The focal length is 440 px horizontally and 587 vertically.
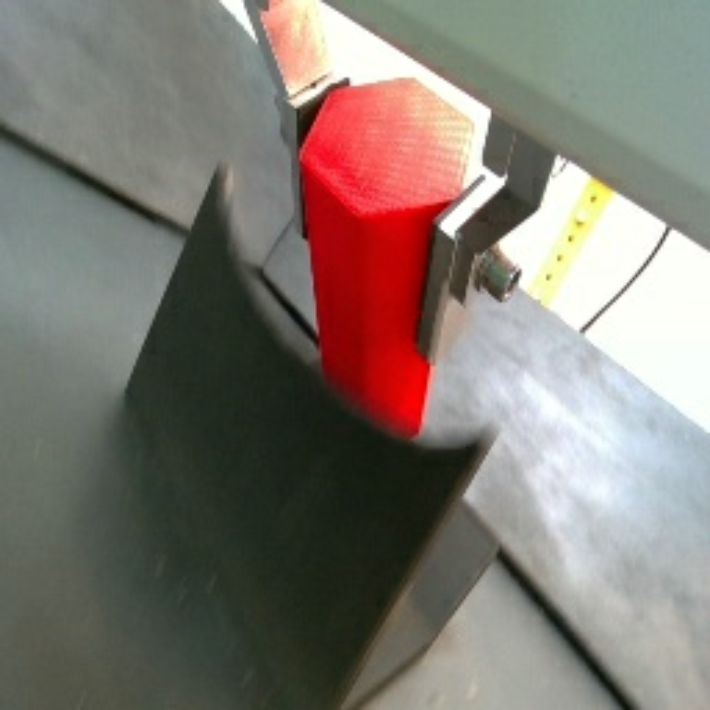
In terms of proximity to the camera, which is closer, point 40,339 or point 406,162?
point 406,162

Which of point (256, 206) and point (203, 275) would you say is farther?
point (256, 206)

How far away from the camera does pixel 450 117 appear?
0.12 meters

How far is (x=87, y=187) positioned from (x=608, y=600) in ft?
1.39

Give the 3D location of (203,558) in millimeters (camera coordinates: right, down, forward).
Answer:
(-43, 46, 131)

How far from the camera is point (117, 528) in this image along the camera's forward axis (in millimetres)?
119

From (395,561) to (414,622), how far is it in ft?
0.25

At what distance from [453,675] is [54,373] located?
170 mm

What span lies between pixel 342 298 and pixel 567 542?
0.26 meters

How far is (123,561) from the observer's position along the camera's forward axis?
4.44 inches

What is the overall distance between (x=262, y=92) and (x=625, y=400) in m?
0.43

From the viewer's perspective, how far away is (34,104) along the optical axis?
0.949 ft

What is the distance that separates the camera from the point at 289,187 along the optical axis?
50.8 cm

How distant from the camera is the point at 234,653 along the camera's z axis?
11.4cm

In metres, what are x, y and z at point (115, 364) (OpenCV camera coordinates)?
(-0.095, 0.002, 0.177)

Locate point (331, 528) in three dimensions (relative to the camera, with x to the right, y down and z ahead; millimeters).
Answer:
(-4, 33, 112)

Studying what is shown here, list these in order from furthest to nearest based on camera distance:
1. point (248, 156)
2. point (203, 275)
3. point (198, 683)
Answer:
1. point (248, 156)
2. point (203, 275)
3. point (198, 683)

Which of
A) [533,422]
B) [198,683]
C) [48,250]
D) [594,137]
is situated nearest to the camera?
[594,137]

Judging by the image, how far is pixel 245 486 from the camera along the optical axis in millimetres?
130

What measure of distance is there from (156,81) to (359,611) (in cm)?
38.6

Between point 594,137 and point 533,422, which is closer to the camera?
point 594,137

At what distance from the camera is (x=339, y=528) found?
0.11m

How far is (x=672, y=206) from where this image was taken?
61mm
